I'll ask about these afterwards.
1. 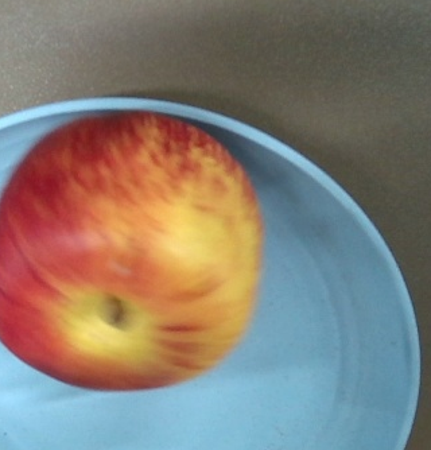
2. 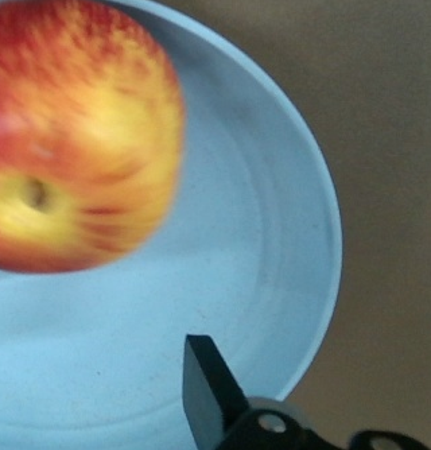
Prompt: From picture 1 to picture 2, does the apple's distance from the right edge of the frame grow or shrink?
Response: Grow

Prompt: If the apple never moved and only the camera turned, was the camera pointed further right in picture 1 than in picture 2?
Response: No

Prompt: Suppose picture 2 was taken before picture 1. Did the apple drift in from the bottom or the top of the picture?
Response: The top

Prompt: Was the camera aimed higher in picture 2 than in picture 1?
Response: No

